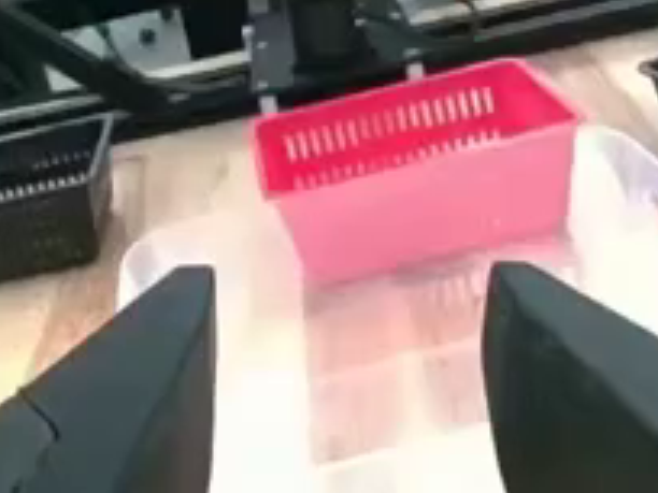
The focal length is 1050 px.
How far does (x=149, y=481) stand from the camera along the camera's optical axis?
7.4 cm

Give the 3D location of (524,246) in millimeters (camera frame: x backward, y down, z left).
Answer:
(-509, -2, -92)

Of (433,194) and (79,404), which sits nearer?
(79,404)

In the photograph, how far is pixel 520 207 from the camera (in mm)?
503

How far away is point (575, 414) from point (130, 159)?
729 mm

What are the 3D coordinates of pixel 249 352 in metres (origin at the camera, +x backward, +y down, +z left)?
(-0.471, 0.046, 0.036)

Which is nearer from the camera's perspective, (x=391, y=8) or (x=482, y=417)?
(x=482, y=417)

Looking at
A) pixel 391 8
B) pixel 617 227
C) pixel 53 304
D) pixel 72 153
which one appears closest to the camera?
pixel 617 227

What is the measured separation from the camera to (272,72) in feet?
2.547

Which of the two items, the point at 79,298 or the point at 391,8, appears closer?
the point at 79,298

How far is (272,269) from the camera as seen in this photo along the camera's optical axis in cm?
51.3

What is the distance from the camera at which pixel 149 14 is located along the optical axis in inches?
49.25

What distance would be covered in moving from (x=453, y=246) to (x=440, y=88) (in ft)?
0.414

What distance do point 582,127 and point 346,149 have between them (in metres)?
0.157

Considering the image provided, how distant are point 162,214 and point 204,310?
1.930ft

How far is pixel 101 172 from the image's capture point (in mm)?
640

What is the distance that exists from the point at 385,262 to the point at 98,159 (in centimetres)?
21.1

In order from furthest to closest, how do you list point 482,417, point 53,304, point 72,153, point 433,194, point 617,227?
point 72,153 > point 53,304 > point 433,194 > point 617,227 > point 482,417

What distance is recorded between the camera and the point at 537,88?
54.8 centimetres

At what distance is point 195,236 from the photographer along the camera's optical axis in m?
0.502

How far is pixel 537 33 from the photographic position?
79.3 centimetres

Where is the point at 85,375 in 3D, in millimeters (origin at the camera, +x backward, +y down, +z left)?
(-79, 10, 18)

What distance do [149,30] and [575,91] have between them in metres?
0.698
